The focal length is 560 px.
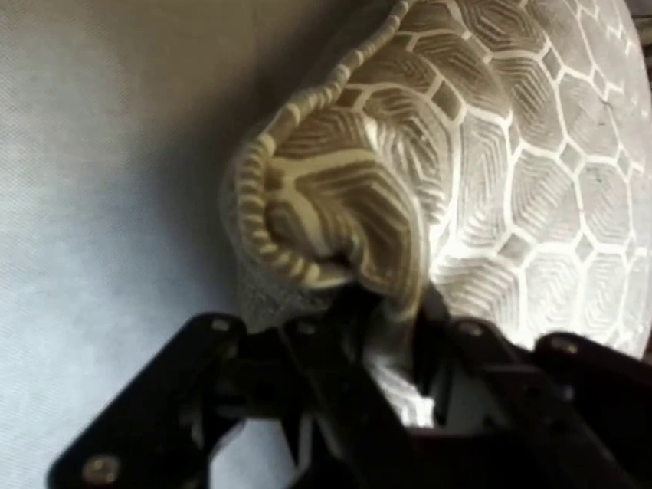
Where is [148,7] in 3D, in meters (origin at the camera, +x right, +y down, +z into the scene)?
(-0.085, -0.114, 0.264)

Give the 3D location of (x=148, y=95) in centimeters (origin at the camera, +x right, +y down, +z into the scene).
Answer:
(-8.6, -7.2, 26.6)

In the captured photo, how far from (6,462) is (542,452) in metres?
0.217

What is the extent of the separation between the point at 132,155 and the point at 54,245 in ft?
0.188

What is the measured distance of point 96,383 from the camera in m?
0.250

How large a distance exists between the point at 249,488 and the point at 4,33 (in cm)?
27.1

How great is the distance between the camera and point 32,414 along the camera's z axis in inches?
8.87

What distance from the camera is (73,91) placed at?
23.6cm

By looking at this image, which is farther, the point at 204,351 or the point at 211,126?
the point at 211,126

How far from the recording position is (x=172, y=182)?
27.9 centimetres

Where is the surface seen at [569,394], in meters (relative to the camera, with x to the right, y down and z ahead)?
(0.049, 0.031, 0.120)

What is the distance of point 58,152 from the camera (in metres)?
0.231

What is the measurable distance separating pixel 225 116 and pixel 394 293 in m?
0.195

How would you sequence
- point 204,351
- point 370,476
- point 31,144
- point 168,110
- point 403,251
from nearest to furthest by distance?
point 370,476, point 204,351, point 403,251, point 31,144, point 168,110

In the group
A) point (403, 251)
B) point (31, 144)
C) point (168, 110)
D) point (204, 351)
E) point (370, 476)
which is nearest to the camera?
point (370, 476)

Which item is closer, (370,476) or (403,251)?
(370,476)

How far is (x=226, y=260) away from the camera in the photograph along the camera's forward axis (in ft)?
1.011

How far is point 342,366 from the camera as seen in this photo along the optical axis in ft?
0.351

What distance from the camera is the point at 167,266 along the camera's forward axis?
10.95 inches

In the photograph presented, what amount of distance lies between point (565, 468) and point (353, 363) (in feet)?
0.125

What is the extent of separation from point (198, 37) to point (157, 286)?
0.130 m

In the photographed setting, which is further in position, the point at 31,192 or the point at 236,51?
the point at 236,51

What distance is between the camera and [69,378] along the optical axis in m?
0.238
